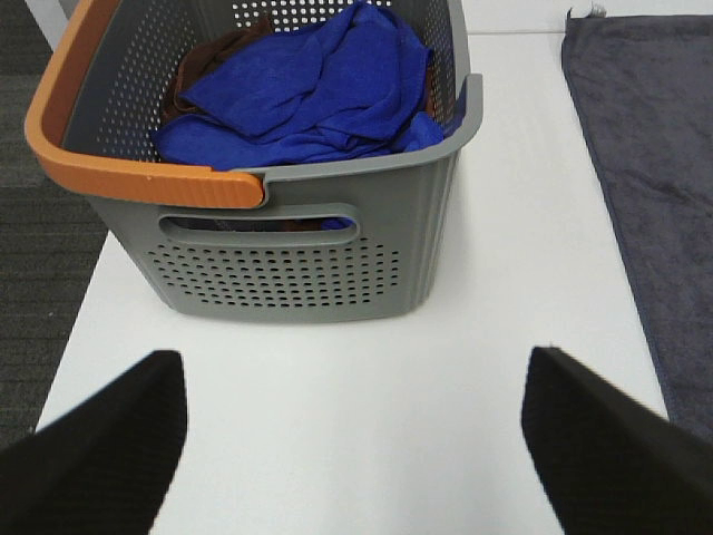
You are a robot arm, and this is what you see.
Which way should you move, and how far in each direction, so you point directly at the blue cloth located at (332, 89)? Tell me briefly.
Go 14mm to the left and 24mm up.

you're the gripper. is the grey perforated basket located at (372, 268) less than 100mm from your fingertips? Write 1 for yes and 0 for no.
0

how much further forward from fingertips to the blue cloth located at (332, 89)
Tell me briefly.
430mm forward.

